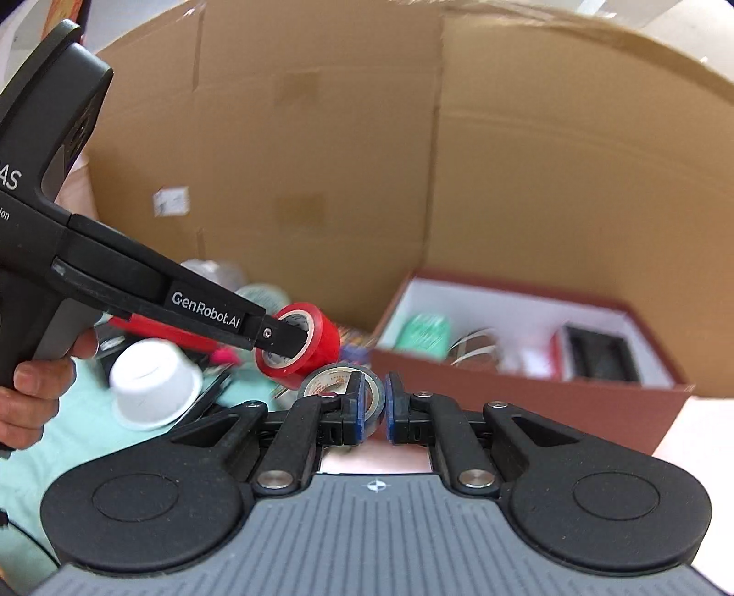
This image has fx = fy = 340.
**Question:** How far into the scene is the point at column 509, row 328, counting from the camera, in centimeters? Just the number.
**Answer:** 39.5

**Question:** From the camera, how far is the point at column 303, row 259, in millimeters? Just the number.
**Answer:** 446

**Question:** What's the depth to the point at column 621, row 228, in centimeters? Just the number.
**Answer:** 32.5

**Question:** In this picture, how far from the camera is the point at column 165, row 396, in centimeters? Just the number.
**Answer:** 28.9

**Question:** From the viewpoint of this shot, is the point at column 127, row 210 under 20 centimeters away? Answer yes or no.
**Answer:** No.

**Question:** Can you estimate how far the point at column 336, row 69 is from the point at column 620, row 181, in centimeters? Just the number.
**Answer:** 35.6

